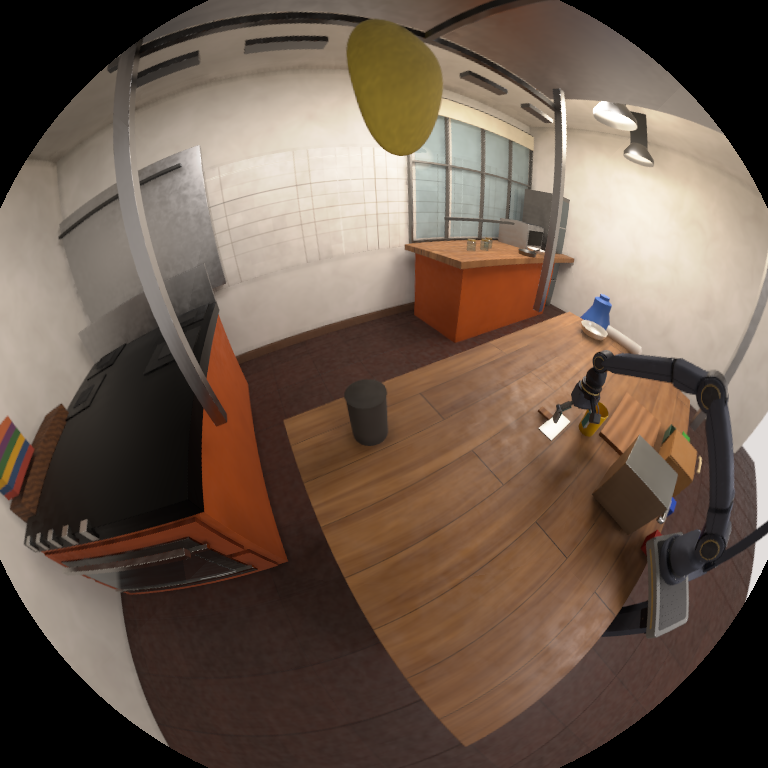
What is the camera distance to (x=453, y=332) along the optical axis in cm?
262.1

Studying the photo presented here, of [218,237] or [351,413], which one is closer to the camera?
[351,413]

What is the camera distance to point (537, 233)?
2.652 metres

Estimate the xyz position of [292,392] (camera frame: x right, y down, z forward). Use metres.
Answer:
(-0.821, 0.076, 2.183)

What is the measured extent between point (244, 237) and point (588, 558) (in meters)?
2.965

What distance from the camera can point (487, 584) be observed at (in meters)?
0.379

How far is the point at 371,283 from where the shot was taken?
9.425 feet

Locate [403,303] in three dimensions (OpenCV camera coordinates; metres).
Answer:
(0.259, -1.071, 3.265)

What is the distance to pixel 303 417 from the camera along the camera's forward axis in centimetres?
75.7

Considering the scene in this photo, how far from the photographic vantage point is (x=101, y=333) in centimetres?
116.1

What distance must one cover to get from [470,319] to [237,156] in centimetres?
288.6

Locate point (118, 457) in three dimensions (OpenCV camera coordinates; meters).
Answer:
(-1.052, 0.291, 0.580)

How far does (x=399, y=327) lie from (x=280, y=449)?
76.32 inches

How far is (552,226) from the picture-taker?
1.036 m

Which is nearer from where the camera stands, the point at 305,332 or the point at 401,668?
the point at 401,668

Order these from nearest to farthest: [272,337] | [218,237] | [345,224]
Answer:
[218,237]
[345,224]
[272,337]

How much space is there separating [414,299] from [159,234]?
3097 millimetres

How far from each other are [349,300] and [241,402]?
1732 millimetres

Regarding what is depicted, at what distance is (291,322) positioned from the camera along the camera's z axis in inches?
105.49

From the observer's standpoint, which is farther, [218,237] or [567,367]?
[218,237]

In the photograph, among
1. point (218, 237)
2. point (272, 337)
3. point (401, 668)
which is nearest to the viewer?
point (401, 668)

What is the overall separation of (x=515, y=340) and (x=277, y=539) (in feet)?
5.314

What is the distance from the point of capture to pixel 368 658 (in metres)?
0.714
